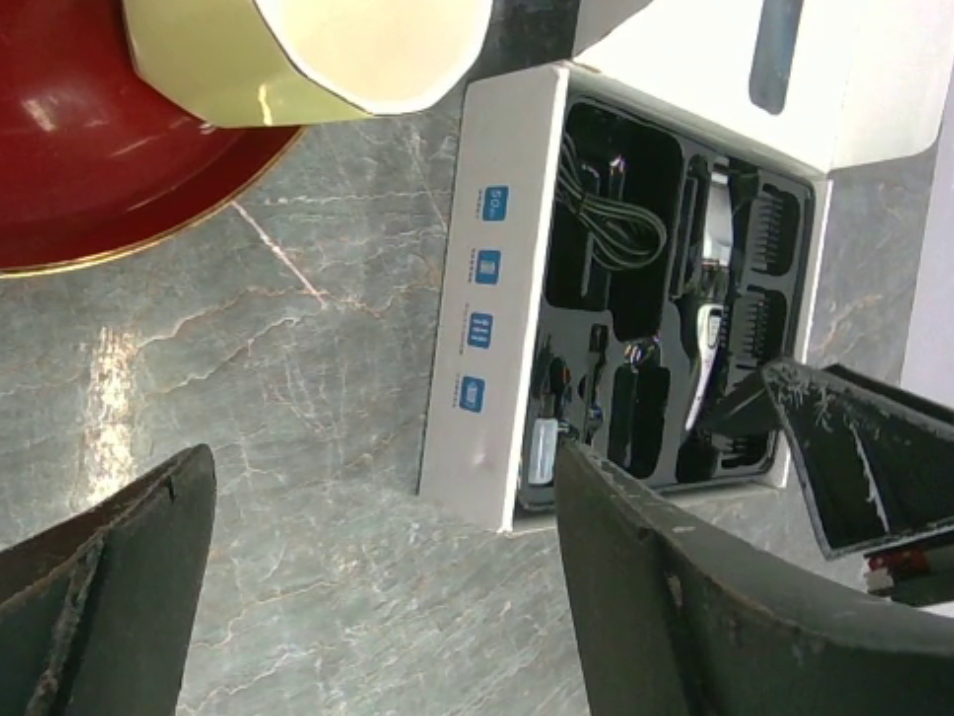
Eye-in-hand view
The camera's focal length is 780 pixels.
In which direction, left or right, would the yellow cup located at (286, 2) travel across the frame if it were brought toward the middle?
A. right B. left
A
If the camera pans right, does the yellow cup leave the frame later or earlier than whatever is at the centre right now?
A. later B. earlier
B
